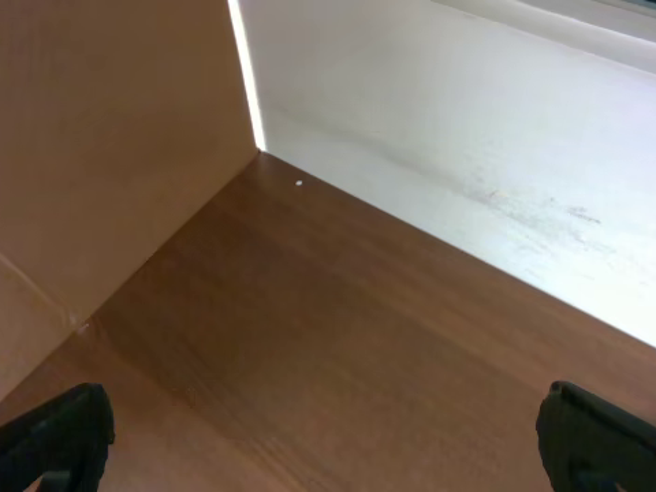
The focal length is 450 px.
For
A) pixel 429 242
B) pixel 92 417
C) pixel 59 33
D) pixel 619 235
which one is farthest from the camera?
pixel 429 242

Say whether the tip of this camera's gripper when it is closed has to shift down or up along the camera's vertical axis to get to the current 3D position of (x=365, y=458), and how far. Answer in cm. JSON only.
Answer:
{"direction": "down", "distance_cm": 22.9}

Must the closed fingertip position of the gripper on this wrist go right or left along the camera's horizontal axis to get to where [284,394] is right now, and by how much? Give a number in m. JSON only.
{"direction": "left", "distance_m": 0.057}

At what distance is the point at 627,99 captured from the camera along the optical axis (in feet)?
1.389

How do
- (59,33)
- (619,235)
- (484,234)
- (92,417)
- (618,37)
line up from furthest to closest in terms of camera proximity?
(484,234), (619,235), (59,33), (618,37), (92,417)

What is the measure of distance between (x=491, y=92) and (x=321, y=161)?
1.083 feet

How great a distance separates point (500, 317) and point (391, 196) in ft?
0.824

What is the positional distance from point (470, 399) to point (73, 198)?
57.5cm

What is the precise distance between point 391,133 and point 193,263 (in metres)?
0.363

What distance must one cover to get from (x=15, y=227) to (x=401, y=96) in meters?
0.492

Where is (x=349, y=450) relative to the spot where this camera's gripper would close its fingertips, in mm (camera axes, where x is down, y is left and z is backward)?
(221, -26, -455)

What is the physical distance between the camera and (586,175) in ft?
1.647

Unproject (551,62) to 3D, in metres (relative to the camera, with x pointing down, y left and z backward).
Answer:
(-0.185, -0.225, -0.441)

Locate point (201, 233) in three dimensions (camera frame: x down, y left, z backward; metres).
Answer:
(-0.021, 0.207, -0.732)

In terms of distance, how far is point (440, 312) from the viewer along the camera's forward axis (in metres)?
0.655

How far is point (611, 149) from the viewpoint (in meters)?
0.465

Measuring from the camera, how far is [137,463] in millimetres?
541

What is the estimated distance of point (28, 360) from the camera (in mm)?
603

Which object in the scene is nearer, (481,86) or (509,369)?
(481,86)

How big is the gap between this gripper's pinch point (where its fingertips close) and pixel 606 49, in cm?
45.7

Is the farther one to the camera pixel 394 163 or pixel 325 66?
pixel 394 163

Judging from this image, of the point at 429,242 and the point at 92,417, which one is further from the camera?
the point at 429,242

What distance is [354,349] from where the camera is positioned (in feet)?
2.044

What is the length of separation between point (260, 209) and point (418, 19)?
0.394m

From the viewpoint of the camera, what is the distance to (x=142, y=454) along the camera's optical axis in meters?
0.547

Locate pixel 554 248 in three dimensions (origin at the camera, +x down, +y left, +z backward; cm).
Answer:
(0.3, -31.1, -60.3)

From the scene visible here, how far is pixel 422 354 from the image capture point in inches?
24.40
